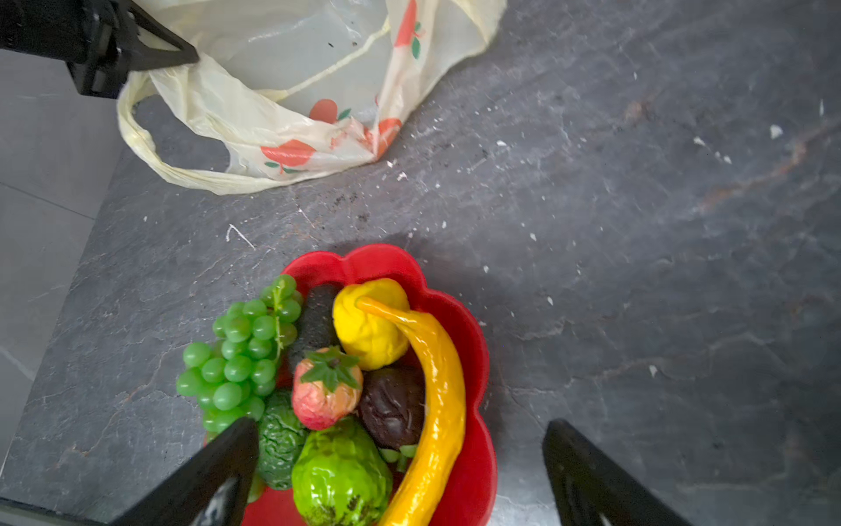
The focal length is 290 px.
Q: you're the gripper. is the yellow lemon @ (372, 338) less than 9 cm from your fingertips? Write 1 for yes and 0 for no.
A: 0
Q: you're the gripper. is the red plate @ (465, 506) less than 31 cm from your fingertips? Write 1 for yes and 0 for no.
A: 1
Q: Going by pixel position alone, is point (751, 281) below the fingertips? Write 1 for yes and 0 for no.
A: 0
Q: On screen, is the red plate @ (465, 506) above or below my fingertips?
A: below
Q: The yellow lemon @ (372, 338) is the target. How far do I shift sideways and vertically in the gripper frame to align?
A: 2.1 cm left, 6.4 cm down
